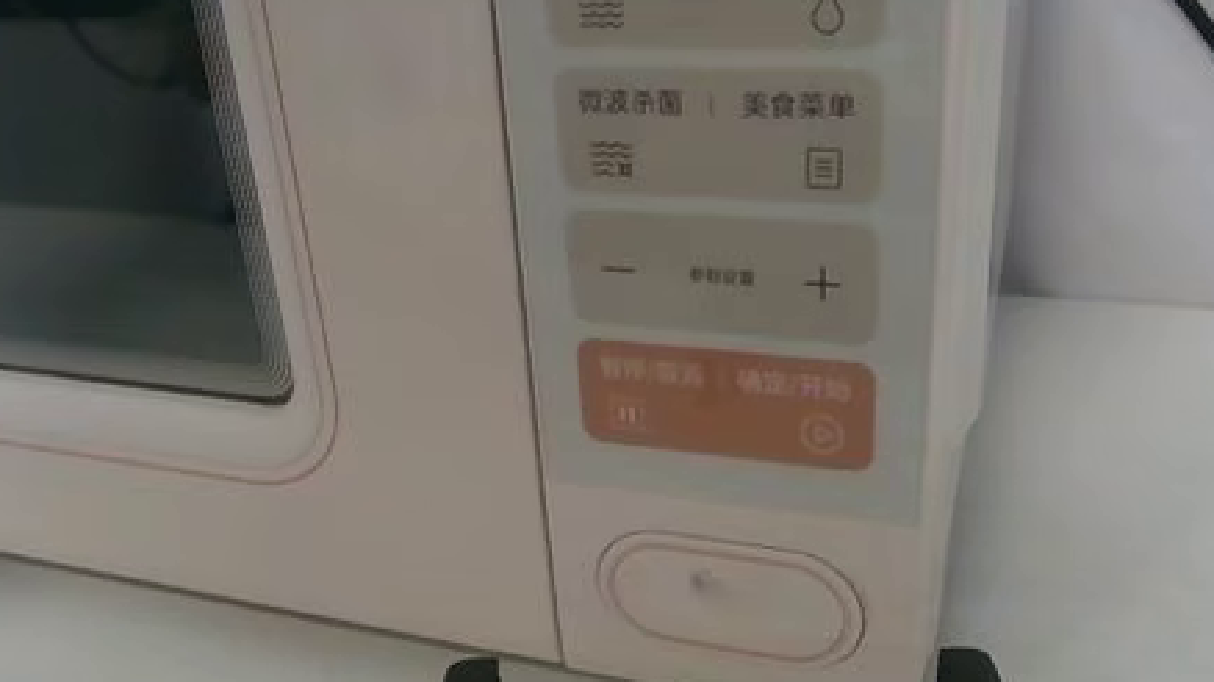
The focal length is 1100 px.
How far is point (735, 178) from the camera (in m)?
0.188
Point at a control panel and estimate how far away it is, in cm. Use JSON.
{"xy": [722, 153], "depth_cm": 18.7}
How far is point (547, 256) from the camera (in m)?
0.206
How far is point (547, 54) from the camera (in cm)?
19.0
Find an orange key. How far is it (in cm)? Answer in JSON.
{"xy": [722, 406], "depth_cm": 20.7}
